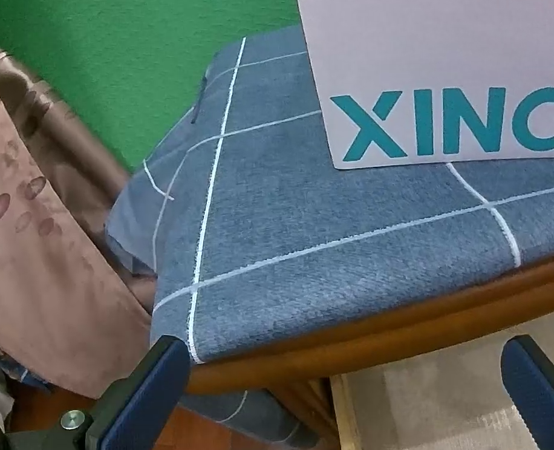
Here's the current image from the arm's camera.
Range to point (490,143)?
15.7 cm

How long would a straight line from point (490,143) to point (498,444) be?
26.2 cm

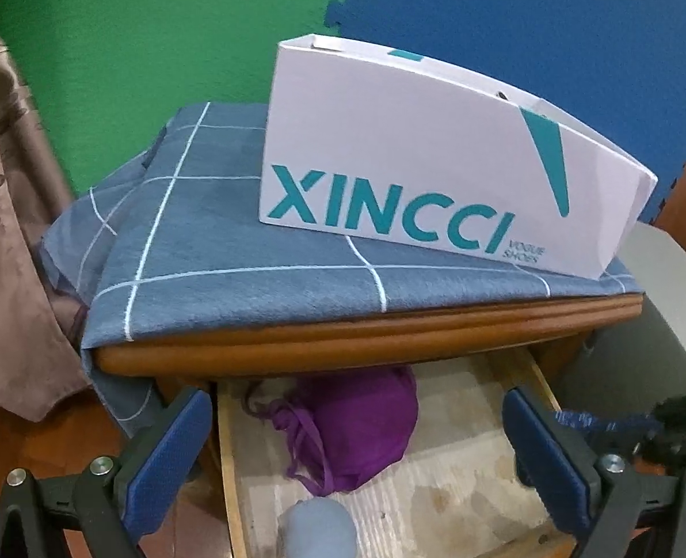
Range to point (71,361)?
44.6 cm

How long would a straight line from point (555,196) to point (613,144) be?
12.5 cm

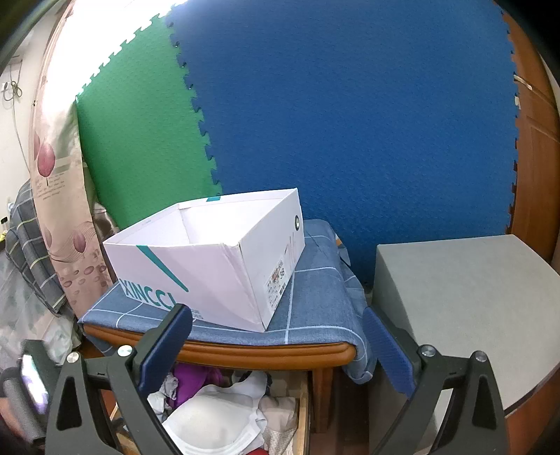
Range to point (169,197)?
64.3 cm

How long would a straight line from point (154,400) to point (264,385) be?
22.0 cm

